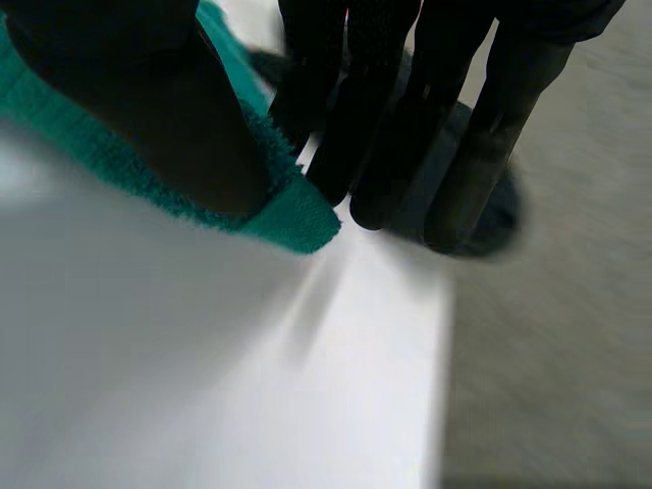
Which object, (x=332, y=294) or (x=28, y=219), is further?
(x=332, y=294)

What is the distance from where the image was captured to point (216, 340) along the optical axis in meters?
0.152

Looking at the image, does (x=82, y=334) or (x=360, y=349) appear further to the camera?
(x=360, y=349)

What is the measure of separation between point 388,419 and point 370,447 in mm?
22

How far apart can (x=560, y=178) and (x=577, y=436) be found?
2.071 feet

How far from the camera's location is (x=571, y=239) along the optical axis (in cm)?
68.0

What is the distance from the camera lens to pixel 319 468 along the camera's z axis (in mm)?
159

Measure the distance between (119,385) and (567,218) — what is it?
0.723 metres

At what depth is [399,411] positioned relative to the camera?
21.4 cm

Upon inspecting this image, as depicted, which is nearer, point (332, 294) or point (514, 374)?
point (332, 294)

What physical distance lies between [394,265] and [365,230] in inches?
1.40

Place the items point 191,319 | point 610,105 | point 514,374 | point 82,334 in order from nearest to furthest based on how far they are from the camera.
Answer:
1. point 82,334
2. point 191,319
3. point 610,105
4. point 514,374

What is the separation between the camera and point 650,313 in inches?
27.55

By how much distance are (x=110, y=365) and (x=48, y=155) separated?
0.073m

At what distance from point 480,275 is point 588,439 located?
0.493 meters

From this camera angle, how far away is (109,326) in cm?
12.6

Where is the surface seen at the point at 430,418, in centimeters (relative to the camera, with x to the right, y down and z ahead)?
(6.3, 10.4, 23.5)

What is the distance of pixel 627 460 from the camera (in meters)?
0.885

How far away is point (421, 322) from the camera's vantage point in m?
0.274

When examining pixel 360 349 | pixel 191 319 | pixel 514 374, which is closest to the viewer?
pixel 191 319

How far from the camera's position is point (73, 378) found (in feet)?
0.367

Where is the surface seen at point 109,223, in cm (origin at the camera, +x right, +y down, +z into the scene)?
(-7.6, -0.6, 14.2)

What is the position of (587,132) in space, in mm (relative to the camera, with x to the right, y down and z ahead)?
(395, -161, 592)
